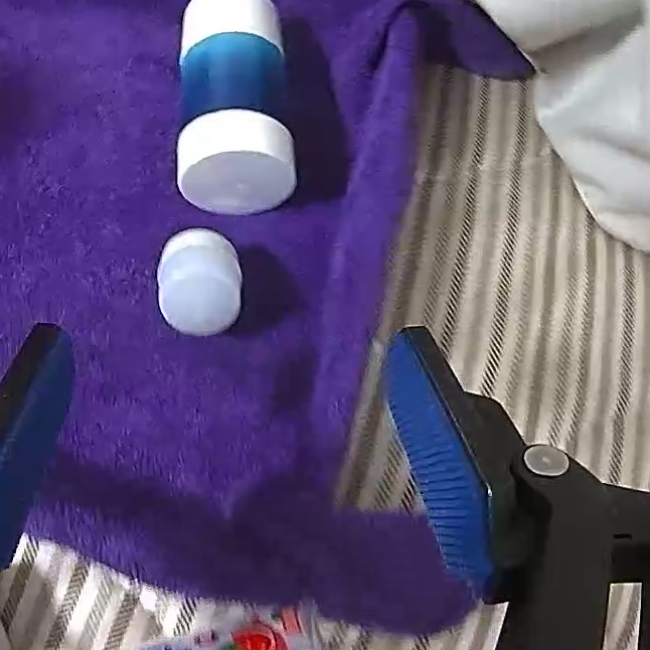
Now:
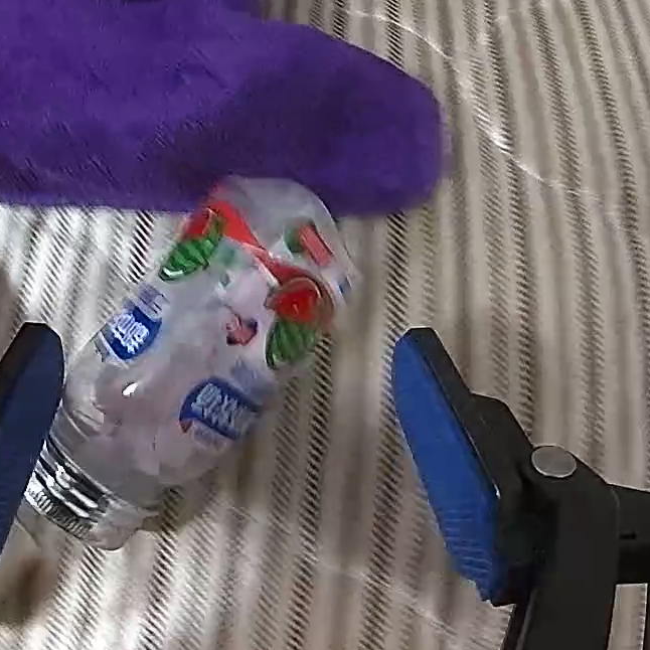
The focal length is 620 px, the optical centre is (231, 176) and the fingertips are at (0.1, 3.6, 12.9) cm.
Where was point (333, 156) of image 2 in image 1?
[371, 592]
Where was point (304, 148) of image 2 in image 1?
[347, 582]
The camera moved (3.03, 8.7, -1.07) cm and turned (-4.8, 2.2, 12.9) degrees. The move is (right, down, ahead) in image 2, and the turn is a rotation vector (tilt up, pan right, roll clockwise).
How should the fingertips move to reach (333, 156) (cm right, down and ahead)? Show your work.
Match in image 1: (371, 592)
Lens distortion: too large to triangulate
Depth by eye: about 13.9 cm
Right of the camera = (x - centre x) * depth / focal length = (333 - 231) * 13.9 / 620 = 2.3 cm
Down from the camera = (y - centre y) * depth / focal length = (156 - 176) * 13.9 / 620 = -0.4 cm
Offset = (right, down, depth) - fingertips = (2.3, -0.4, 13.9) - (0.1, 3.6, 12.9) = (2.2, -4.0, 1.0) cm
Is that point where the fingertips would close? no
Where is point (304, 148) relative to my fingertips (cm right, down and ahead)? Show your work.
Match in image 1: (347, 582)
Lens distortion: too large to triangulate
Depth by eye: about 13.6 cm
Right of the camera = (x - centre x) * depth / focal length = (304 - 231) * 13.6 / 620 = 1.6 cm
Down from the camera = (y - centre y) * depth / focal length = (148 - 176) * 13.6 / 620 = -0.6 cm
Offset = (right, down, depth) - fingertips = (1.6, -0.6, 13.6) - (0.1, 3.6, 12.9) = (1.5, -4.2, 0.7) cm
Is that point where the fingertips would close? no
